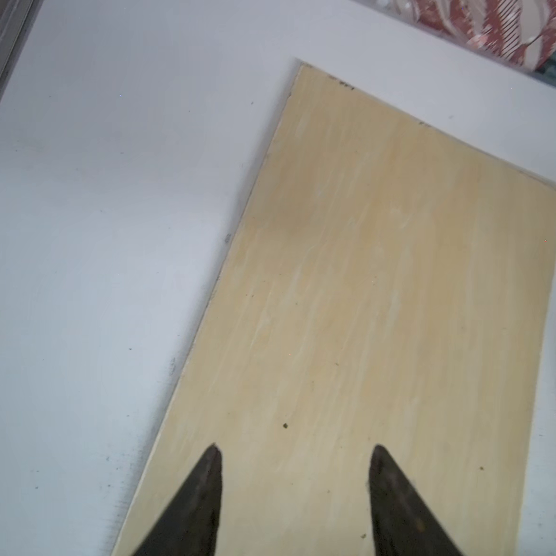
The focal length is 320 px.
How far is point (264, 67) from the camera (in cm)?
30.4
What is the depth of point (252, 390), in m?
0.253
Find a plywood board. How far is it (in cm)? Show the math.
Location: (369, 336)
Edge pixels: (204, 315), (528, 440)
Size in pixels = √((528 − 204)² + (440 − 315)²) = 347 px
True size ≈ 30.5 cm
Depth = focal length × true size ÷ size in pixels = 320 × 30.5 ÷ 347 = 28.1 cm
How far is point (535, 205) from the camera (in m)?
0.325
